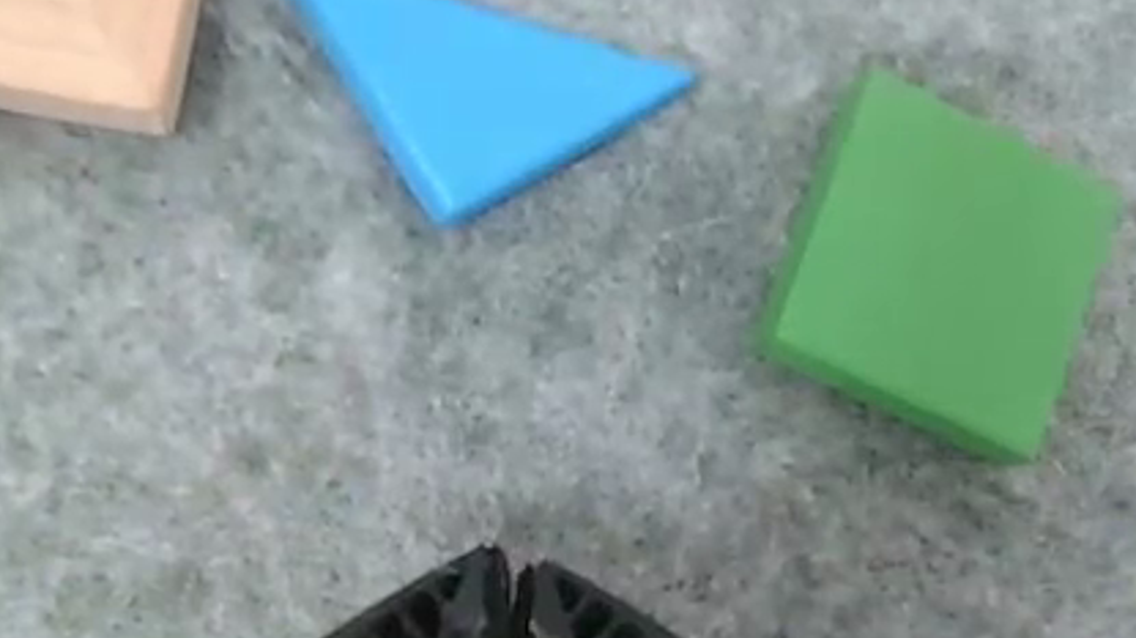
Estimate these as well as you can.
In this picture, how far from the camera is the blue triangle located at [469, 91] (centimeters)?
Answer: 13.6cm
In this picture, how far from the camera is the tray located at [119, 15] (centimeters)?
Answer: 12.9cm
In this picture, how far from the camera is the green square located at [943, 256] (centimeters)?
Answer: 14.3cm
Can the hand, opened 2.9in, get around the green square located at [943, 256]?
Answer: yep
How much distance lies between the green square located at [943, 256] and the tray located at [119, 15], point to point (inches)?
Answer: 3.7in
